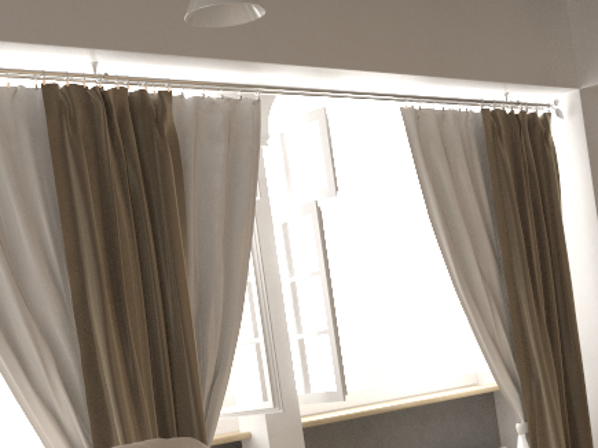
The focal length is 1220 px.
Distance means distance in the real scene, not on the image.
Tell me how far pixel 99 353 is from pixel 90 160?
0.71 meters

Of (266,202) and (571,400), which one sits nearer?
(266,202)

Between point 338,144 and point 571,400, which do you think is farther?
point 338,144

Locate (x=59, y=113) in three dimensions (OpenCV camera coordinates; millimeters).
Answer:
(-853, -390, 4552)

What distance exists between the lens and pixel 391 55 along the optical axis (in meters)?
5.54

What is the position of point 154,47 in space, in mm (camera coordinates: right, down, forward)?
(-533, -654, 4730)

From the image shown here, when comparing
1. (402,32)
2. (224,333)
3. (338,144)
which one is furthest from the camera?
(338,144)

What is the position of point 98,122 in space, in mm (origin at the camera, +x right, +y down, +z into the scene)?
(-731, -364, 4636)

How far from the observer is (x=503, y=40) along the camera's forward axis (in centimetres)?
608

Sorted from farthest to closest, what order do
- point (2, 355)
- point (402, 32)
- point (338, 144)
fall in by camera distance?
point (338, 144) > point (402, 32) > point (2, 355)

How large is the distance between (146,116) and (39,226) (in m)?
0.62

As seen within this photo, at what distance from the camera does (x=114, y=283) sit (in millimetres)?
4550

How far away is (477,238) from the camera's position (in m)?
5.99

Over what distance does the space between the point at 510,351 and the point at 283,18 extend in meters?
2.00

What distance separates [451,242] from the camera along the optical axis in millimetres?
5837

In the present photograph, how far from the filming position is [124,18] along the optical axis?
4.67 meters

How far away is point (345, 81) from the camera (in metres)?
5.58

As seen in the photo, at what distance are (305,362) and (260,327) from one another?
1.91 feet

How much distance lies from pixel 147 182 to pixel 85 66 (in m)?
0.49

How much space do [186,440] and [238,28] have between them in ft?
5.86

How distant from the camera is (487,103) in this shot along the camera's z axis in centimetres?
617

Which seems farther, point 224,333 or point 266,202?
point 266,202

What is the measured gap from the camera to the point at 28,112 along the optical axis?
455 centimetres
